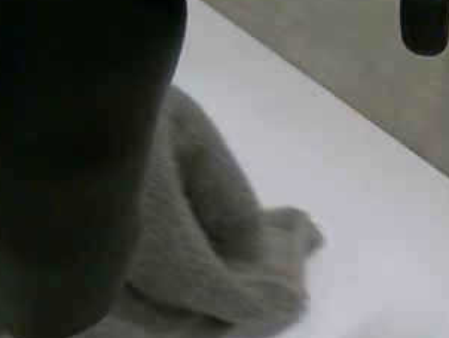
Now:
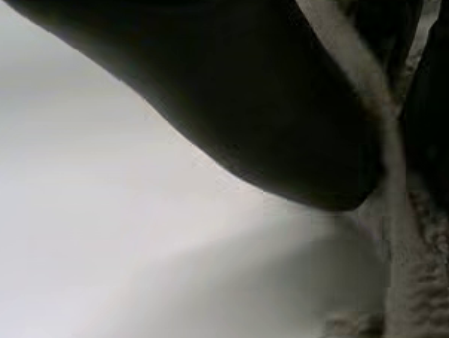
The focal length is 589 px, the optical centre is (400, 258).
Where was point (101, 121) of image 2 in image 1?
out of view
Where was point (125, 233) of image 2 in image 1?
out of view
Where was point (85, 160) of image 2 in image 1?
out of view
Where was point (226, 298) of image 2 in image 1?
out of view
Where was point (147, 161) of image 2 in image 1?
out of view
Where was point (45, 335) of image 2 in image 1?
out of view
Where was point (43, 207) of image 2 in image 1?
out of view
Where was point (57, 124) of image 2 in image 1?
out of view
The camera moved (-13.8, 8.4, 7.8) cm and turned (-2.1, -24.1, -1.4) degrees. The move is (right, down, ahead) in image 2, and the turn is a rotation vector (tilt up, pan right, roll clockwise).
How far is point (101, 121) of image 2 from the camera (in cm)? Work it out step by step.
Same point in image 1: out of view, so can't triangulate
Depth by eye ≈ 25.7 cm
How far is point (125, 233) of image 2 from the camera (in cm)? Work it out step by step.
Same point in image 1: out of view, so can't triangulate
Depth by eye ≈ 22.2 cm
